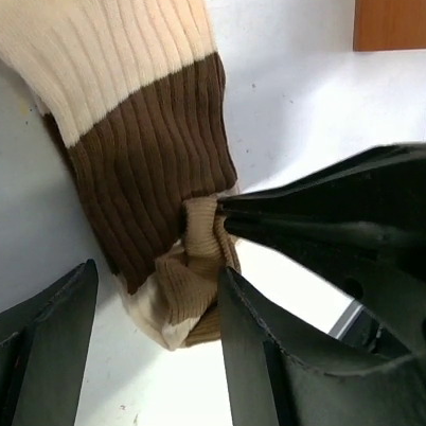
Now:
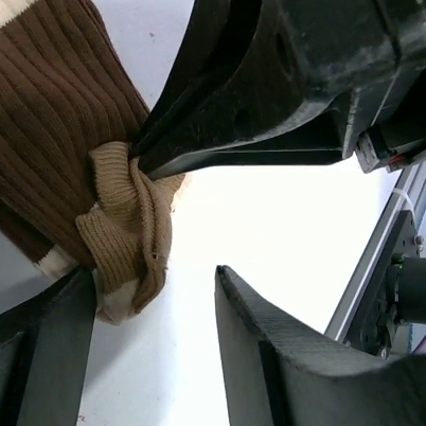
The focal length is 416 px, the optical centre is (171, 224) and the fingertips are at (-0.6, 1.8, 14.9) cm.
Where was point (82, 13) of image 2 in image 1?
[215, 80]
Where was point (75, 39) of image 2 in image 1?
[201, 100]
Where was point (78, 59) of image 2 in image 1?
[196, 116]
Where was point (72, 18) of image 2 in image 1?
[207, 83]
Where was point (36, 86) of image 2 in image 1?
[157, 137]
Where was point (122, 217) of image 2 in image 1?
[201, 266]
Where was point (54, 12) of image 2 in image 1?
[197, 76]
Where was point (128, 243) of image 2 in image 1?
[200, 288]
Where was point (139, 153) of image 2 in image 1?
[228, 216]
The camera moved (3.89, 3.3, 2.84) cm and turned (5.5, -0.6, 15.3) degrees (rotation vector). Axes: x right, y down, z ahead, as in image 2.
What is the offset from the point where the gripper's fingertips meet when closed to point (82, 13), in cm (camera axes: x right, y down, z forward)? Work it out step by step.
Match in image 1: (215, 80)
Lens distortion: small
Without the rotation = (215, 80) rotated by (-5.5, 0.6, -15.3) degrees = (185, 116)
Disparity in x = 185 - 82 = 103 px
Pixels from centre = 185 - 171 = 14 px
Depth = (focal length · move right - pixels from centre · move ahead) / disparity = (416 · 3.89 - 14 · 2.84) / 103 = (1618.24 - 39.76) / 103 = 1578.48 / 103 = 15.3 cm
Right of the camera = (x - centre x) · depth / focal length = (82 - 171) · 15.3 / 416 = -3.3 cm
Down from the camera = (y - centre y) · depth / focal length = (13 - 224) · 15.3 / 416 = -7.8 cm
From the fingertips = (right, down, depth) - fingertips = (-3.3, -7.8, 15.3) - (-0.6, 1.8, 14.9) = (-2.7, -9.6, 0.4) cm
Is that point where the fingertips would close? no
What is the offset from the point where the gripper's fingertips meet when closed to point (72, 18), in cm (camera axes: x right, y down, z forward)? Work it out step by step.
Match in image 1: (207, 83)
Lens distortion: small
Without the rotation = (207, 83) rotated by (-5.5, 0.6, -15.3) degrees = (178, 121)
Disparity in x = 178 - 72 = 106 px
Pixels from centre = 178 - 171 = 7 px
Depth = (focal length · move right - pixels from centre · move ahead) / disparity = (416 · 3.89 - 7 · 2.84) / 106 = (1618.24 - 19.88) / 106 = 1598.36 / 106 = 15.1 cm
Right of the camera = (x - centre x) · depth / focal length = (72 - 171) · 15.1 / 416 = -3.6 cm
Down from the camera = (y - centre y) · depth / focal length = (18 - 224) · 15.1 / 416 = -7.5 cm
From the fingertips = (right, down, depth) - fingertips = (-3.6, -7.5, 15.1) - (-0.6, 1.8, 14.9) = (-3.0, -9.3, 0.2) cm
Is that point where the fingertips would close? no
